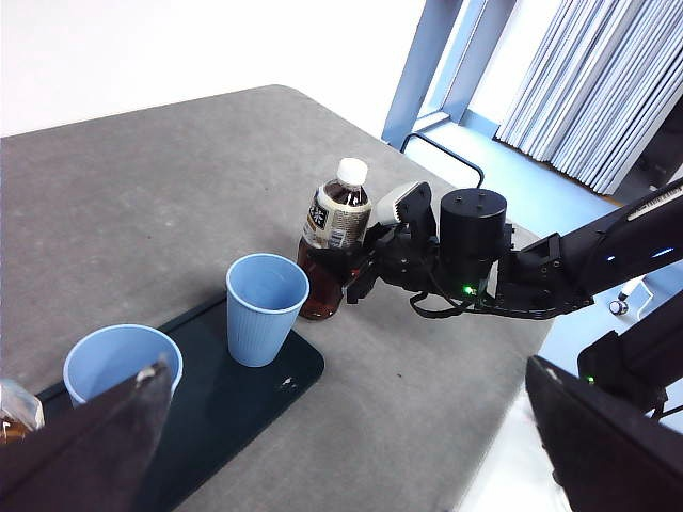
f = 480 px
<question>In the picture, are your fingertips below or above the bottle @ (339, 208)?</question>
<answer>below</answer>
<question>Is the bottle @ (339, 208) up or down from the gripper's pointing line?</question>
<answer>down</answer>
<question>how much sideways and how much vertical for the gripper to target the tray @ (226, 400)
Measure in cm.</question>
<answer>12.9 to the left, 24.5 down</answer>
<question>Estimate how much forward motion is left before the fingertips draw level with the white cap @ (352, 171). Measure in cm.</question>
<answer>40.5</answer>
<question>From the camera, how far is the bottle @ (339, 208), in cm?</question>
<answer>51.7</answer>
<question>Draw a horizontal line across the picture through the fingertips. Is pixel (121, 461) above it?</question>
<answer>no</answer>
